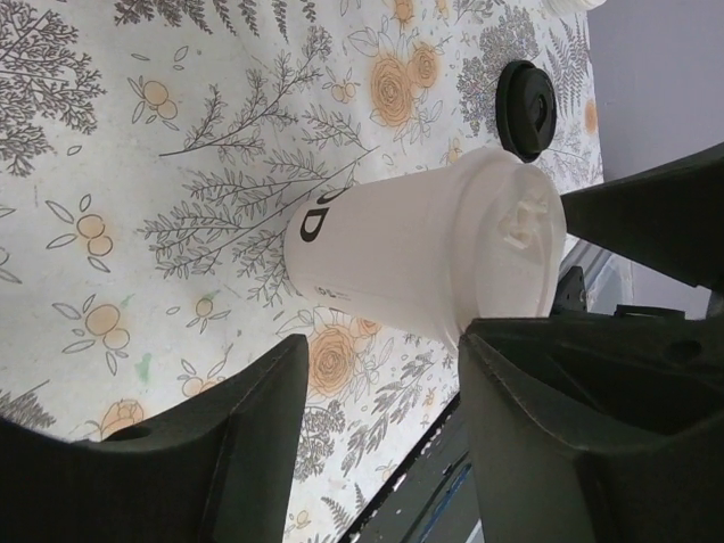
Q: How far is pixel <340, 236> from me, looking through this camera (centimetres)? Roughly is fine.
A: Pixel <340, 236> sits about 22 centimetres away.
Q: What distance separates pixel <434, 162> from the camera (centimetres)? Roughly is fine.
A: I'd say 35 centimetres.
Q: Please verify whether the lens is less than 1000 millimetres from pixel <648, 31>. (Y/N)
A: Y
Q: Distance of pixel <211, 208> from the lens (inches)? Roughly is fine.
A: I'd say 9 inches.
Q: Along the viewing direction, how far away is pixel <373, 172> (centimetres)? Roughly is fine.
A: About 31 centimetres.
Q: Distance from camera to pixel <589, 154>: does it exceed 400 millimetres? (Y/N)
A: Y
